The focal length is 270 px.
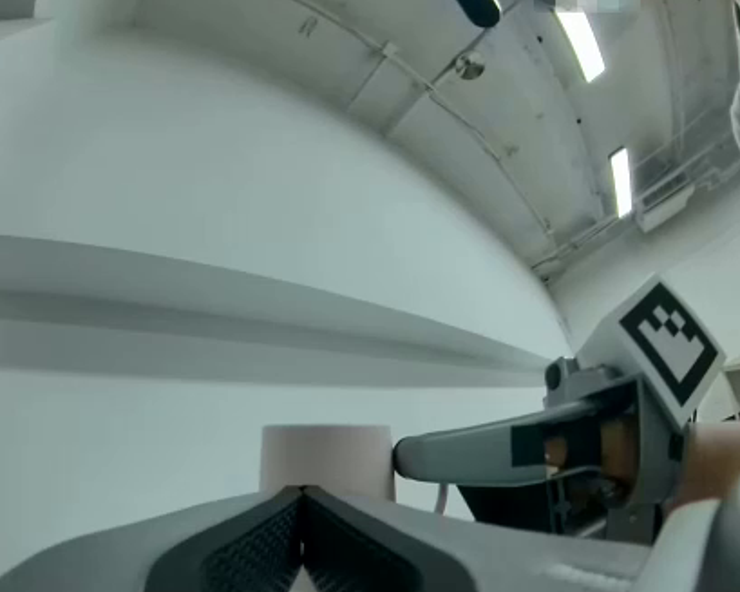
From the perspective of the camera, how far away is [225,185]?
0.541 metres

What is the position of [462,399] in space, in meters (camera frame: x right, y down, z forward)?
(0.377, 0.392, 1.030)

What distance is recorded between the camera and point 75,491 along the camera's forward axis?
184 millimetres

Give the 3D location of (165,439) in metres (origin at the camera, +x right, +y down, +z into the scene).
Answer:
(-0.337, 0.232, 0.329)

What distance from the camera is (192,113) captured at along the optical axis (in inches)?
25.11

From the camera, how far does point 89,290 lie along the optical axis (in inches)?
13.31

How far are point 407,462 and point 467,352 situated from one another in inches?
45.75

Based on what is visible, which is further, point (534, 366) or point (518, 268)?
point (518, 268)

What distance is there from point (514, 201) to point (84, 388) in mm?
3648

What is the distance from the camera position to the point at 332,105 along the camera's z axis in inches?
64.59

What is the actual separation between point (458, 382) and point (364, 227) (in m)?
0.702

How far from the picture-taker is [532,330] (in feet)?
6.144

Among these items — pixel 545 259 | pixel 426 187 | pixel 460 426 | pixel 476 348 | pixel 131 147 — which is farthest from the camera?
pixel 545 259

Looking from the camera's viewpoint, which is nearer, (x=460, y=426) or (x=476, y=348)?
(x=460, y=426)

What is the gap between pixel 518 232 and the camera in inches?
136.77

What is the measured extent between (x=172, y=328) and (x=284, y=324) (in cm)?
26.5

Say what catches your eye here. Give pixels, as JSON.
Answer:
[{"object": "cup", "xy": [322, 453]}]

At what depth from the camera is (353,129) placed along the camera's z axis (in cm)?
155.5
